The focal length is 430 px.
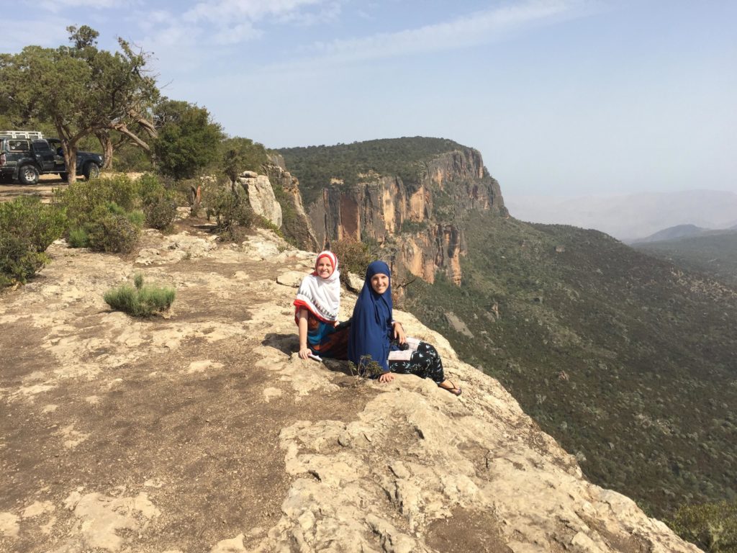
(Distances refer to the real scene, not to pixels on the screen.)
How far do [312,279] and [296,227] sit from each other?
21.7 metres

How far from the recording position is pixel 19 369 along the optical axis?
4.81 metres

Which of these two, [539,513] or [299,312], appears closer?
[539,513]

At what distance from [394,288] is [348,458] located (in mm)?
6885

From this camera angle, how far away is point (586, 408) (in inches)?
1521

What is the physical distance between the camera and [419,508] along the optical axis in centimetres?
309

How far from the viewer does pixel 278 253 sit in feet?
37.7

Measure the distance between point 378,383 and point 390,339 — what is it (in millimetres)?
538

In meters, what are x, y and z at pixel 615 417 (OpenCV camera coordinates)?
(21.49, 12.30, 37.25)

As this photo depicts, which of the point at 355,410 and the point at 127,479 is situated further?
the point at 355,410

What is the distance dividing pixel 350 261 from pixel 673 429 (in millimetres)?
39500

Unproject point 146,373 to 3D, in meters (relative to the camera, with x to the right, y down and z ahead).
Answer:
(-2.51, 1.09, 4.84)

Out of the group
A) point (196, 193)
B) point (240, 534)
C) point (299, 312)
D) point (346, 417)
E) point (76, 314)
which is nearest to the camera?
point (240, 534)

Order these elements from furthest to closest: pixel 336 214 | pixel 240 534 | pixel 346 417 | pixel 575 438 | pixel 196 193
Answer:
pixel 336 214 → pixel 575 438 → pixel 196 193 → pixel 346 417 → pixel 240 534

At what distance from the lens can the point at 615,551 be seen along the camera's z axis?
2979 mm

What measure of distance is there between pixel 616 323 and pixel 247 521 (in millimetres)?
69406

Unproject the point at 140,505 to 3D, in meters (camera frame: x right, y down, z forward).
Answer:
(-1.56, 1.56, 2.93)

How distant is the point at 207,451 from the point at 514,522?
2446mm

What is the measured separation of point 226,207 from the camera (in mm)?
12328

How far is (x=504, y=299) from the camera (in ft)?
237

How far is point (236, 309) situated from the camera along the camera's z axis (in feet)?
23.3

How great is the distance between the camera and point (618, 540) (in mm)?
3143

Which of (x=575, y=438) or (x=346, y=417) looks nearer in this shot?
(x=346, y=417)
